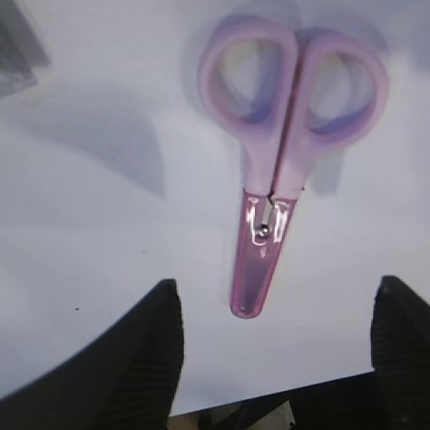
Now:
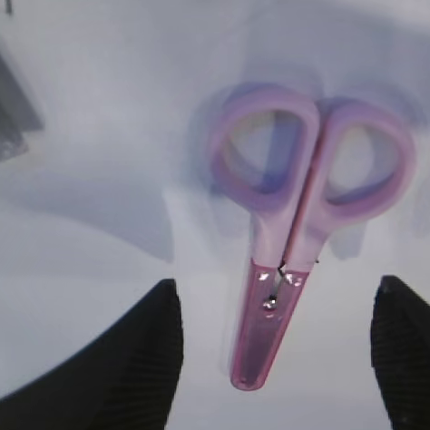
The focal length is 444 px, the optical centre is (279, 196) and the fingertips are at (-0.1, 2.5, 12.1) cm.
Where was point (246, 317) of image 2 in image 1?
[241, 245]
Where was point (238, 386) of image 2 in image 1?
[237, 314]
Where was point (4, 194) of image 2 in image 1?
[18, 127]
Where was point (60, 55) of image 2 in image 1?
out of view
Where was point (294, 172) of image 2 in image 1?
[277, 101]
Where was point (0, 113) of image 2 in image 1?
[10, 46]
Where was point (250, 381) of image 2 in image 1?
[248, 309]
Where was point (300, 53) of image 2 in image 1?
out of view
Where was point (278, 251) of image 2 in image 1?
[266, 180]
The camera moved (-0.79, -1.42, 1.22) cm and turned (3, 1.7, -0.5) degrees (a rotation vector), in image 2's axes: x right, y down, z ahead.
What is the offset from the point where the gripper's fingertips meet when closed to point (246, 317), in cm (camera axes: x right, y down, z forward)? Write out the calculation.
In image 1: (241, 245)
Lens distortion: small
Without the rotation = (241, 245) rotated by (-3, -1.7, 0.5) degrees = (227, 268)
Shift in y = 268 - 317 = -49 px
Pixels from centre = 268 - 196 = 72 px
Depth = (focal length * move down - pixels from centre * move ahead) / shift = (444 * (-1.42) - 72 * 1.22) / (-49) = (-630.48 - 87.84) / (-49) = -718.32 / (-49) = 14.7 cm
Right of the camera = (x - centre x) * depth / focal length = (246 - 279) * 14.7 / 444 = -1.1 cm
Down from the camera = (y - centre y) * depth / focal length = (317 - 196) * 14.7 / 444 = 4.0 cm
From the fingertips = (right, down, depth) - fingertips = (-1.1, 4.0, 14.7) - (-0.1, 2.5, 12.1) = (-1.0, 1.5, 2.6) cm
Between the fingers? no
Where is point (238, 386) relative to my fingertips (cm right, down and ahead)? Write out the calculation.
In image 1: (237, 314)
Lens distortion: small
Without the rotation = (237, 314) rotated by (-3, -1.7, 0.5) degrees = (222, 339)
Shift in y = 339 - 386 = -47 px
Pixels from centre = 339 - 196 = 143 px
Depth = (focal length * move down - pixels from centre * move ahead) / shift = (444 * (-1.42) - 143 * 1.22) / (-47) = (-630.48 - 174.46) / (-47) = -804.94 / (-47) = 17.1 cm
Right of the camera = (x - centre x) * depth / focal length = (238 - 279) * 17.1 / 444 = -1.6 cm
Down from the camera = (y - centre y) * depth / focal length = (386 - 196) * 17.1 / 444 = 7.3 cm
From the fingertips = (right, down, depth) - fingertips = (-1.6, 7.3, 17.1) - (-0.1, 2.5, 12.1) = (-1.5, 4.8, 5.0) cm
Between the fingers? no
